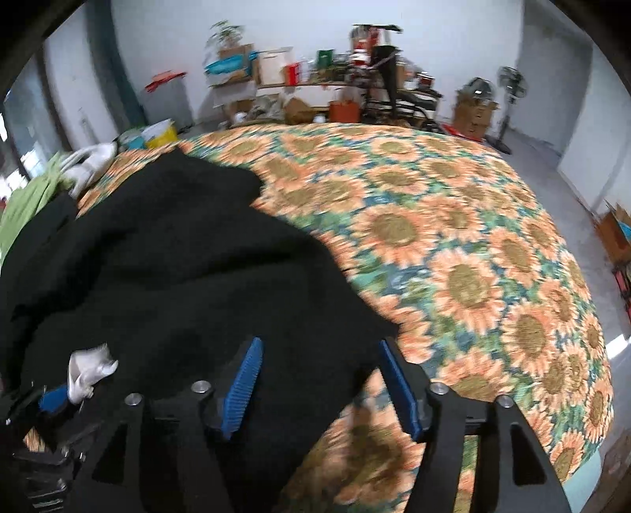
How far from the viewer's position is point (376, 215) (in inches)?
9.26

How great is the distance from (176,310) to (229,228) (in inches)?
3.43

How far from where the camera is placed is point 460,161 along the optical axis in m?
0.31

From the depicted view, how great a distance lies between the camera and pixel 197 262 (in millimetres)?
190

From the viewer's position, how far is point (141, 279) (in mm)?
182

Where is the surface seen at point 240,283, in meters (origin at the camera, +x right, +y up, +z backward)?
(-0.058, -0.006, -0.181)

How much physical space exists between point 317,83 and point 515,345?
2.10 metres

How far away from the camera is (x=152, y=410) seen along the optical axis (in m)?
0.06

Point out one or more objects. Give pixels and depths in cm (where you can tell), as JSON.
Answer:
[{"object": "green garment", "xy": [28, 205]}, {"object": "label", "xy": [89, 369]}, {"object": "sunflower bedspread", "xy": [454, 237], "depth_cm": 21.8}, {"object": "white cloth", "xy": [89, 162]}, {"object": "fan", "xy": [511, 91]}]

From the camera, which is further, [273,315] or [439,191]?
[439,191]

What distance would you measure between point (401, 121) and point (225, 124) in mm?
1467

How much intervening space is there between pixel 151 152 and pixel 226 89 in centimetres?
159.5

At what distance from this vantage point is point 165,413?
0.210 ft

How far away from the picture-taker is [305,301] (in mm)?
181

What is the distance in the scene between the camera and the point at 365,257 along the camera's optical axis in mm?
207

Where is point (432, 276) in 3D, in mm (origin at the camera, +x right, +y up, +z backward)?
(101, 0, -193)

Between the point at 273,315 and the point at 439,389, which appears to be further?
the point at 273,315
